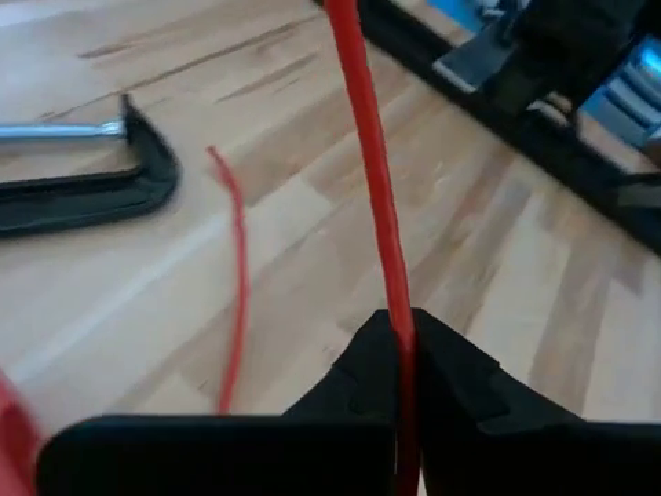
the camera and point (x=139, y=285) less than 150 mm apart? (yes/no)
No
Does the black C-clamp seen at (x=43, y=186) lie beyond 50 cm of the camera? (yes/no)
No
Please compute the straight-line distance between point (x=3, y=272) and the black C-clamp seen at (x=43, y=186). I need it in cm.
Somewhere around 4.9 cm.
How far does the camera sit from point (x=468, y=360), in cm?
It's 7.3 cm away.
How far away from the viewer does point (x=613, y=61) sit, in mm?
Around 372 mm.
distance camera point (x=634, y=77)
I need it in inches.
It's roughly 93.8 in from the lens.
